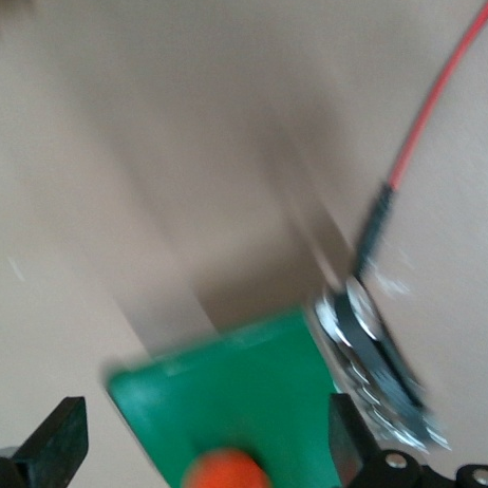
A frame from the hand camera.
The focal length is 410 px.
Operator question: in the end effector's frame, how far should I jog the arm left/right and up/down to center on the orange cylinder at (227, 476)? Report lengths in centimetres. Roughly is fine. right: 1, down: 8
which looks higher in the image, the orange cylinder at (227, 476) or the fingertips the fingertips
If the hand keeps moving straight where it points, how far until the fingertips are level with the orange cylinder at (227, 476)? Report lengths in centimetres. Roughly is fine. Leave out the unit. 7
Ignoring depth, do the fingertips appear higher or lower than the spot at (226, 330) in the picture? lower
